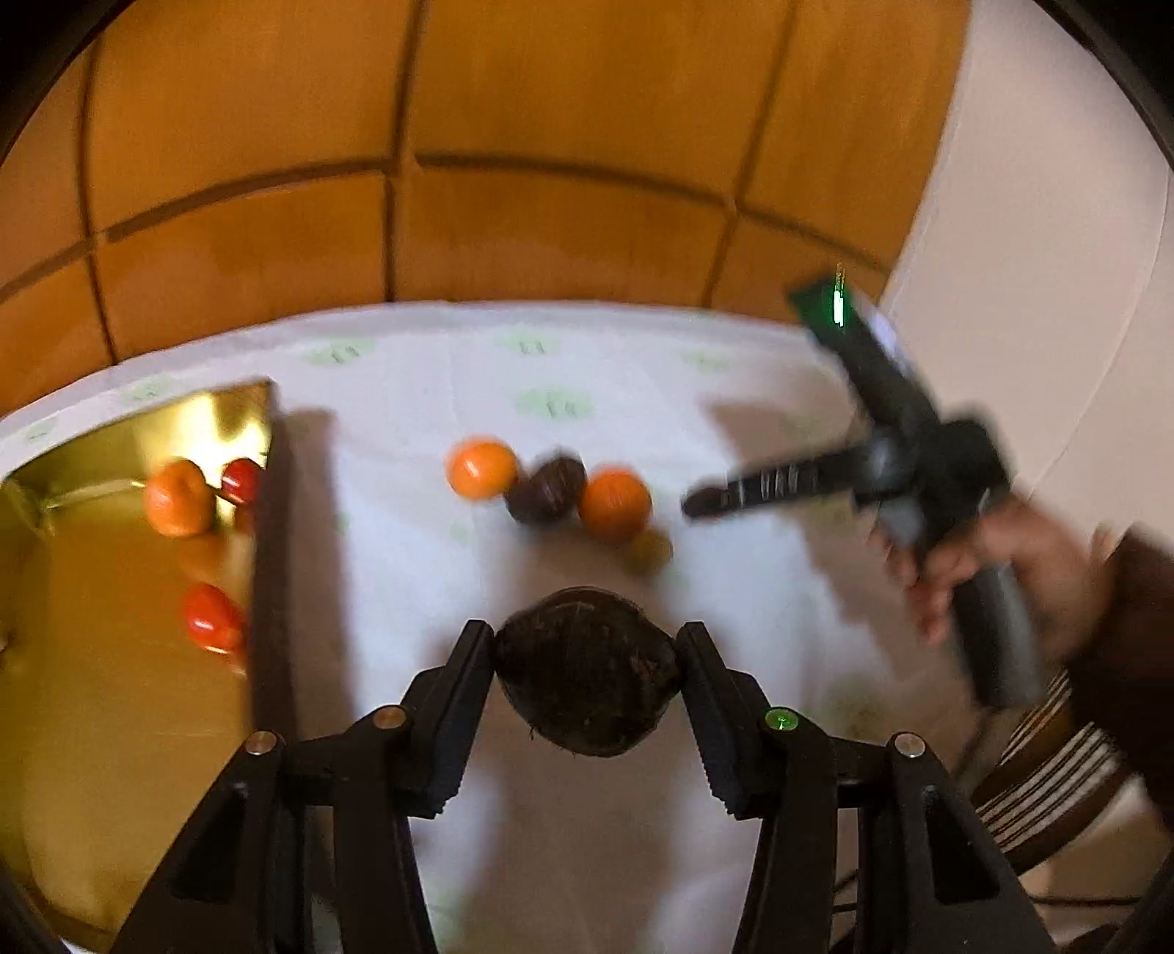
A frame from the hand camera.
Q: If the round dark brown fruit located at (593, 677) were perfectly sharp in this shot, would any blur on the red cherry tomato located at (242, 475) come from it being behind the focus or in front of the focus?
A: behind the focus
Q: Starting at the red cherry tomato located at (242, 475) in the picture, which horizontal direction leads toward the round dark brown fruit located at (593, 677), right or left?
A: right
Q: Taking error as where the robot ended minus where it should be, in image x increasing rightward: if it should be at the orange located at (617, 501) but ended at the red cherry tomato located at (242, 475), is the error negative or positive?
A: negative
